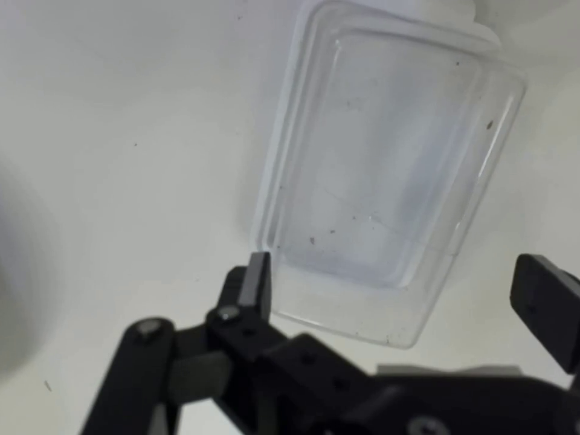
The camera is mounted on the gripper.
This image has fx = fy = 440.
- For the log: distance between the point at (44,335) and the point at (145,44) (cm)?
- About 24.2 cm.
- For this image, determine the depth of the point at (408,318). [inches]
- About 11.7 in.
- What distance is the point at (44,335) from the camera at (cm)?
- About 35.3 cm.
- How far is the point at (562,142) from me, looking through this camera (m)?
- About 0.237 m.
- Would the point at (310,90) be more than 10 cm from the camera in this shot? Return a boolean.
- True
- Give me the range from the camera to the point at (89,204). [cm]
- About 29.4 cm.
